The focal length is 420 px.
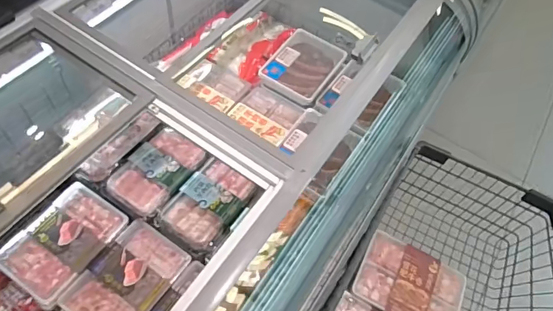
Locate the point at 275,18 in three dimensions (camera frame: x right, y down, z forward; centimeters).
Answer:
(-0.4, -44.7, 136.7)

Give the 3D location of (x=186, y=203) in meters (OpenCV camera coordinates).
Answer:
(-0.211, 0.111, 0.987)

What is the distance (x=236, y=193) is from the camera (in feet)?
3.337

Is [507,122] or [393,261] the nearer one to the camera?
[393,261]

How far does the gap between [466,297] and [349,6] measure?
0.875 meters

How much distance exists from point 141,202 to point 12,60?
40.3 cm

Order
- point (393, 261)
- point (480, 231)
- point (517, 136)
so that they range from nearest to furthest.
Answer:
point (393, 261) → point (480, 231) → point (517, 136)

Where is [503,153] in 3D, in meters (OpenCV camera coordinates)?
(1.116, -0.010, 2.079)

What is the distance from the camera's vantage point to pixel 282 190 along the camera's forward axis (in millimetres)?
723

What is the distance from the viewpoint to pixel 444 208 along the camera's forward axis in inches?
44.42

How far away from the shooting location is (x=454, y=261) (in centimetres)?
112.2

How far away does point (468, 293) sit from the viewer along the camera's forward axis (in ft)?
3.570

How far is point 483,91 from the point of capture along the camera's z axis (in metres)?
2.150

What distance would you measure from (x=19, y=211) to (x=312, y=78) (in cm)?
78.6

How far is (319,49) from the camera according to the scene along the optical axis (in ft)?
4.061

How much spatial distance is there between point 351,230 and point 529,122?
1.559m

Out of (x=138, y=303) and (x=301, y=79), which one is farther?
(x=301, y=79)

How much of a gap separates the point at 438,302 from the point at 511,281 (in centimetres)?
21.3

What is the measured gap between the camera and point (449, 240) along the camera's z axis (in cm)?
113.6

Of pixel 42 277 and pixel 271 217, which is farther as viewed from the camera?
pixel 42 277

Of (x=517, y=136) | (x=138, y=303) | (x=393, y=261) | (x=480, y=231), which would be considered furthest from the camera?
(x=517, y=136)

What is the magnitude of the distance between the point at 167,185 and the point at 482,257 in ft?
2.738

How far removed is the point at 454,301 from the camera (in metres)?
0.981
